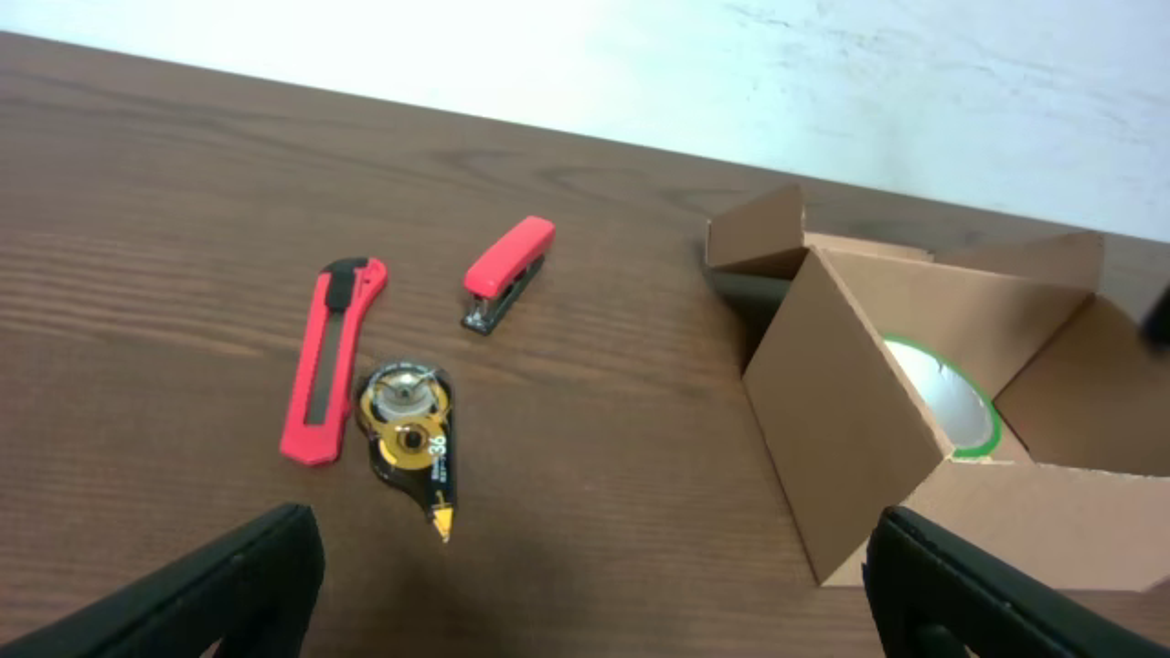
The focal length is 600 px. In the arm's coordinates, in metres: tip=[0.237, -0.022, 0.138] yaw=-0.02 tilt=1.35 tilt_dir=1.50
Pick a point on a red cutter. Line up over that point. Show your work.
Red cutter: pixel (351, 282)
Going straight down, the gripper lands: below the image
Offset right in the image ≈ -0.109 m
Offset up in the image ≈ 0.230 m
Image right, in the arm's axes = (cos(yaw), sin(yaw)) = (cos(-0.02), sin(-0.02)) = (1.000, -0.020)
Image up, in the arm's axes = (-sin(yaw), cos(yaw)) = (0.020, 1.000)
Move = offset right × image right + offset up × image up = -0.109 × (1.000, -0.020) + 0.230 × (0.020, 1.000) = (-0.104, 0.232) m
Goal = tip + move = (0.237, -0.022) + (-0.104, 0.232) = (0.133, 0.210) m
Distance to move = √((-0.104)² + 0.232²) = 0.254 m
Lined up to begin with (within 0.02 m)? 0.254 ≥ 0.02, so no
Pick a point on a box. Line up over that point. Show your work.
Box: pixel (1057, 501)
Going straight down, the gripper lands: below the image
Offset right in the image ≈ 0.213 m
Offset up in the image ≈ 0.088 m
Image right, in the arm's axes = (cos(yaw), sin(yaw)) = (cos(-0.02), sin(-0.02)) = (1.000, -0.020)
Image up, in the arm's axes = (-sin(yaw), cos(yaw)) = (0.020, 1.000)
Move = offset right × image right + offset up × image up = 0.213 × (1.000, -0.020) + 0.088 × (0.020, 1.000) = (0.215, 0.084) m
Goal = tip + move = (0.237, -0.022) + (0.215, 0.084) = (0.452, 0.062) m
Distance to move = √(0.215² + 0.084²) = 0.231 m
Lined up to begin with (within 0.02 m)? 0.231 ≥ 0.02, so no
